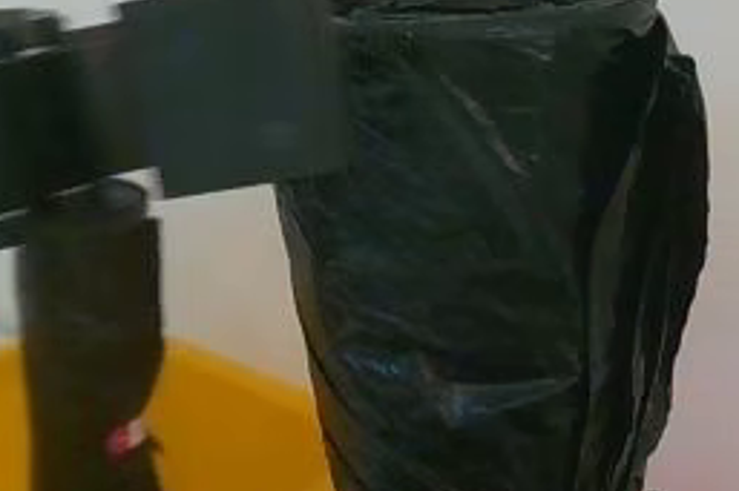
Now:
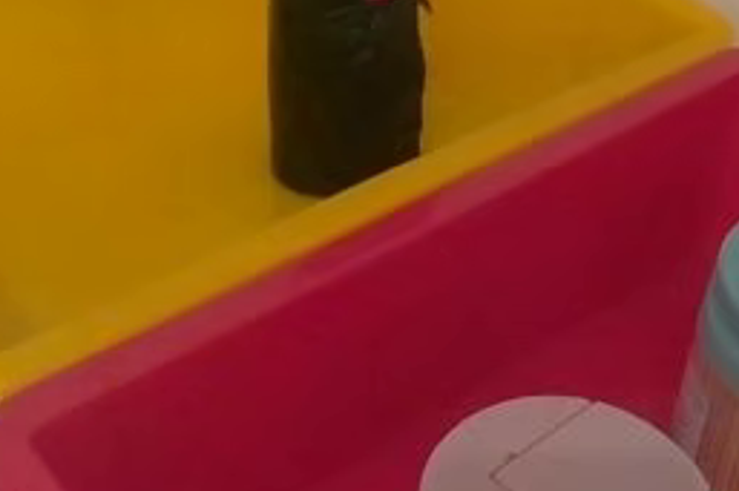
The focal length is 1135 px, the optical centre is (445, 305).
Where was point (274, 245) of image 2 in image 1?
out of view
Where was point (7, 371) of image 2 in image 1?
out of view
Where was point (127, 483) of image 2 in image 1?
out of view
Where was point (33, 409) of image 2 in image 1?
out of view
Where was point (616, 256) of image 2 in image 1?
out of view
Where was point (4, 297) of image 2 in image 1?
out of view
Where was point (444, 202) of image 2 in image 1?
out of view
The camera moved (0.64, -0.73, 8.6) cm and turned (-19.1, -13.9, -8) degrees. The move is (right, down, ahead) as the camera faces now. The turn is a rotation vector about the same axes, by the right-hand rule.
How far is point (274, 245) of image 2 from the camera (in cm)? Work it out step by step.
Same point in image 1: out of view, so can't triangulate
Estimated depth ~ 23.5 cm
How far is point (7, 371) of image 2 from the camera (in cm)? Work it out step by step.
Same point in image 1: out of view, so can't triangulate
Estimated depth ~ 20.6 cm
